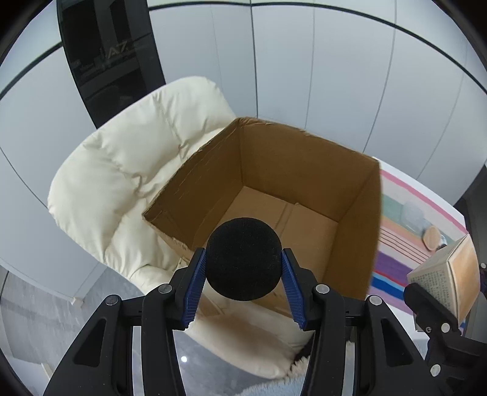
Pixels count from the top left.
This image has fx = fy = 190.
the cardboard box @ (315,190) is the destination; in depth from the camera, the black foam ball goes farther
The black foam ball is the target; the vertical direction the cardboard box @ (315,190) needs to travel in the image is down.
